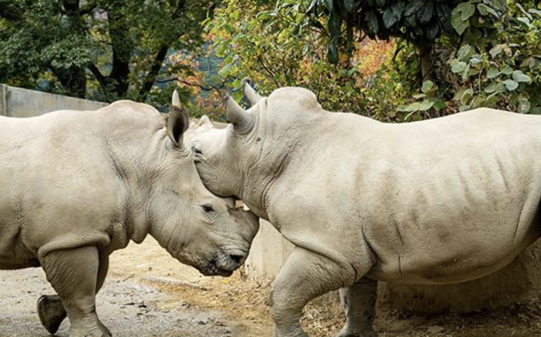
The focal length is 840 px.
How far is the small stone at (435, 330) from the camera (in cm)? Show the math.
Edge pixels: (426, 330), (444, 328)
True span: about 12.0 cm
Apparent span = sqrt((444 - 426)^2 + (330 - 328)^2) = 18 px
Depth = focal length * true span / apparent span = 840 * 12.0 / 18 = 560.0 cm
